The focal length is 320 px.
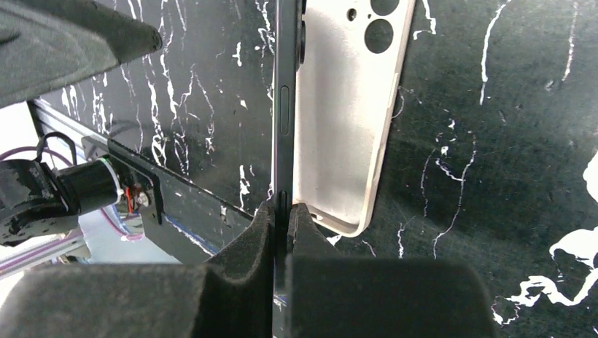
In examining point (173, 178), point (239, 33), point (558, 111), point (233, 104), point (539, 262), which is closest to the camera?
point (558, 111)

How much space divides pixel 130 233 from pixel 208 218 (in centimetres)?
22.9

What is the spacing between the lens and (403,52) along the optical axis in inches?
6.13

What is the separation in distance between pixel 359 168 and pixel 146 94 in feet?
0.800

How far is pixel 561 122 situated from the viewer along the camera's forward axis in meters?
0.126

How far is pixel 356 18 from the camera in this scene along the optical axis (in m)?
0.165

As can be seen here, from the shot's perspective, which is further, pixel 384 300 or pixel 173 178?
pixel 173 178

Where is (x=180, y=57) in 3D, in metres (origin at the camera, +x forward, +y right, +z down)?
(0.269, -0.100, -0.095)

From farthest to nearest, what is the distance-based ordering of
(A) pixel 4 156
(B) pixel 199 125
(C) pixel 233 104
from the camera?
(A) pixel 4 156, (B) pixel 199 125, (C) pixel 233 104

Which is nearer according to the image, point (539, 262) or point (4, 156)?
point (539, 262)

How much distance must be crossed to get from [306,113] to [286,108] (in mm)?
87

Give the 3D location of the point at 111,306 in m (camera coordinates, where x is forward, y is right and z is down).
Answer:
(0.031, -0.019, 0.014)

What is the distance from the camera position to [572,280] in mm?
140

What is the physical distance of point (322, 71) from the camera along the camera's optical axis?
0.188m

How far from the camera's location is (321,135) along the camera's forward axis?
0.203m

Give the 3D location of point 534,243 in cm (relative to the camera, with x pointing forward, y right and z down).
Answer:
(14.5, 11.1, 3.5)

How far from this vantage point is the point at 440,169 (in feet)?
0.533

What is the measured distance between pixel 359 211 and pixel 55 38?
0.177 meters

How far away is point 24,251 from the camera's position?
622mm

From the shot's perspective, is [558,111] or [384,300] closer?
[384,300]

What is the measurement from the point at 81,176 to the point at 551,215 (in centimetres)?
45.1

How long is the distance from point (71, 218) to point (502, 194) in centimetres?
42.3

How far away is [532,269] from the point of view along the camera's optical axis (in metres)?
0.150
